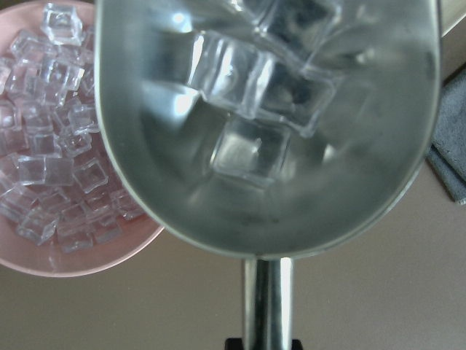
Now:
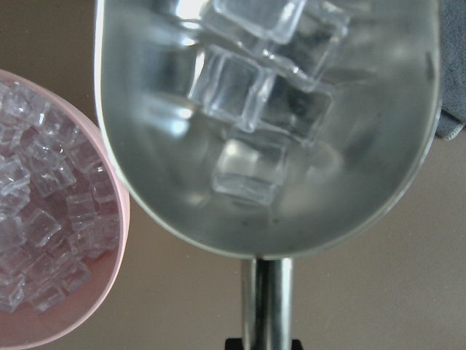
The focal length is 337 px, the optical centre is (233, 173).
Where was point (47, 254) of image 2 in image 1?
[85, 203]
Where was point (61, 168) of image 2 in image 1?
hidden
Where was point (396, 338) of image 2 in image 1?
out of view
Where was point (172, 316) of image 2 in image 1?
[172, 302]
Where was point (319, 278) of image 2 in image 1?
[318, 302]
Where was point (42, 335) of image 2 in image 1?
[68, 270]
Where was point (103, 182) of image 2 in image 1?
hidden
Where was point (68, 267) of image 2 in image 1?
[102, 219]
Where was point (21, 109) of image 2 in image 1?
hidden
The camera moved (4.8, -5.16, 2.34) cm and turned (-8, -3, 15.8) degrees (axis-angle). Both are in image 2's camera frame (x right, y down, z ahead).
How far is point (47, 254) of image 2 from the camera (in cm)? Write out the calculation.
In image 1: (85, 203)
Lens distortion: small
With the camera's turn undone = (85, 203) rotated by (8, 3, -15.8) degrees = (114, 192)
Parallax in x = 114 - 47 = 67 px
Pixels from centre = 114 - 233 = -119 px
Depth = (focal length × move right - pixels from centre × move ahead) / parallax = (337 × 4.8 - (-119) × 2.34) / 67 = (1617.6 - (-278.46)) / 67 = 1896.06 / 67 = 28.3 cm
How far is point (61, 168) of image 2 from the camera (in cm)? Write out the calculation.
In image 1: hidden, so can't triangulate
Depth ≈ 26.5 cm
